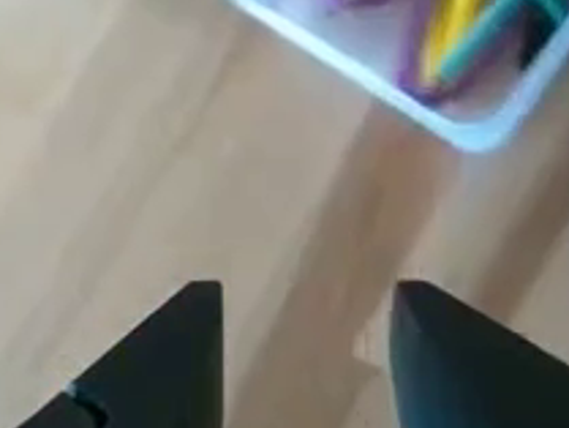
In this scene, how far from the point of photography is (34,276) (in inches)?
15.31

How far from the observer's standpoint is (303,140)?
0.362 m

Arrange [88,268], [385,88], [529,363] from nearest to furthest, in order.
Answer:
[529,363]
[385,88]
[88,268]

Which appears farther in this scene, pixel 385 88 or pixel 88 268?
pixel 88 268

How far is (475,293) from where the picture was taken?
1.063 feet

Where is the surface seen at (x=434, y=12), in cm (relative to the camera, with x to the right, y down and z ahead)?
(5.8, -8.0, 34.7)

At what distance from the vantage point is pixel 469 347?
0.287ft

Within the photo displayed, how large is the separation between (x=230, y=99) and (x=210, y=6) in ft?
0.159

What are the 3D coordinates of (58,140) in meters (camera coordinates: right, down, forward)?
(-0.105, -0.034, 0.402)

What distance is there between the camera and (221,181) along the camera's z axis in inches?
14.53

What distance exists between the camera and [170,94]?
0.389 metres

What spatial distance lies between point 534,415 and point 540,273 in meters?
0.255

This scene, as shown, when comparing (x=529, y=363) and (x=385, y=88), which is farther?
(x=385, y=88)

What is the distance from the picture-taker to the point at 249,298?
1.153ft

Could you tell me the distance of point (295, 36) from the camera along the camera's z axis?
370mm

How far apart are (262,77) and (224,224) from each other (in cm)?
6.6

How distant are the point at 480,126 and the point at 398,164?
0.035 metres

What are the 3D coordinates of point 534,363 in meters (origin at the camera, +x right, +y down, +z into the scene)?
(0.023, 0.014, 0.085)

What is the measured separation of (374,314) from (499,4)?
0.408 feet

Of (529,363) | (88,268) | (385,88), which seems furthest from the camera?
(88,268)

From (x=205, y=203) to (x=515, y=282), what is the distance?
0.421 feet

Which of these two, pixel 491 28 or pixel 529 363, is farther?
pixel 491 28

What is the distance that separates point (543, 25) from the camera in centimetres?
33.2
